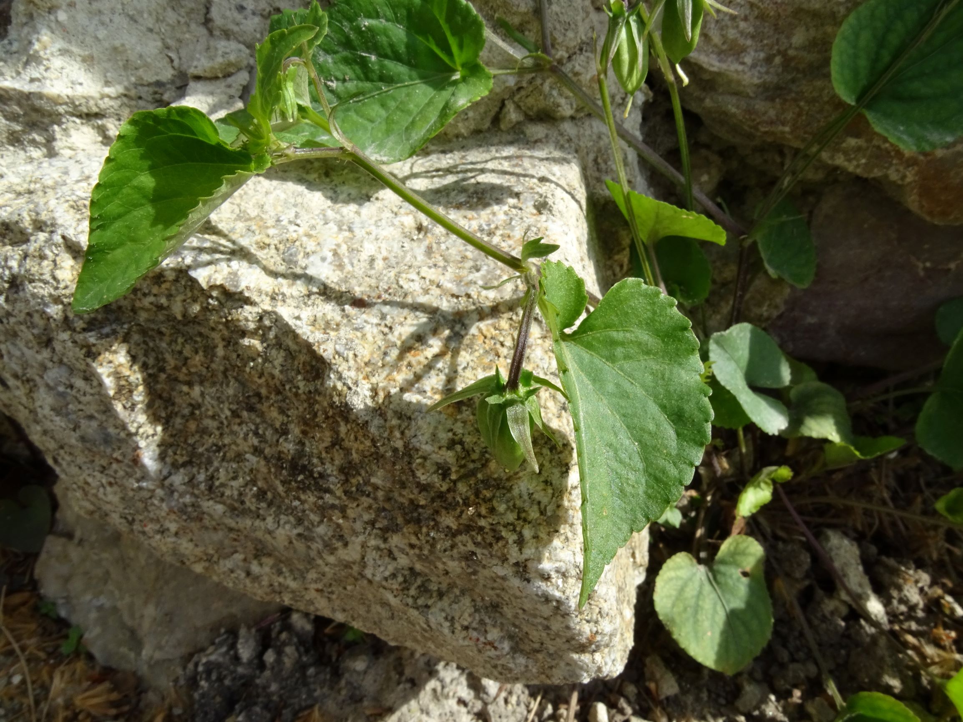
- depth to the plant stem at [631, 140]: 21.8cm
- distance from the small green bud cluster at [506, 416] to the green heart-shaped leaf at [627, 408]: 2.2cm
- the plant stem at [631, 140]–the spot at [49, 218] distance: 12.2cm
